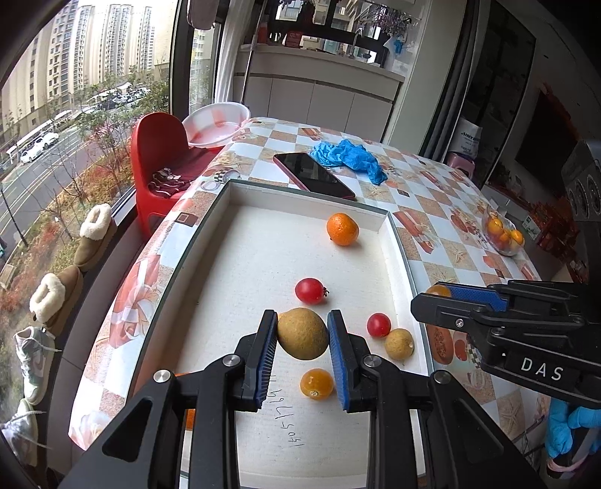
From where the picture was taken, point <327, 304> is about 21.0 centimeters away.
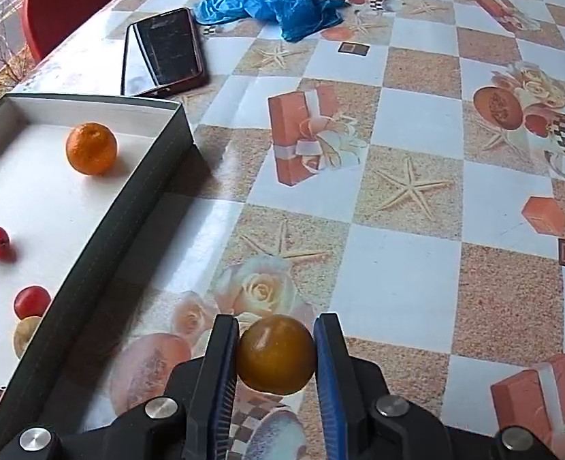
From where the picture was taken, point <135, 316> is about 21.4 centimeters away.
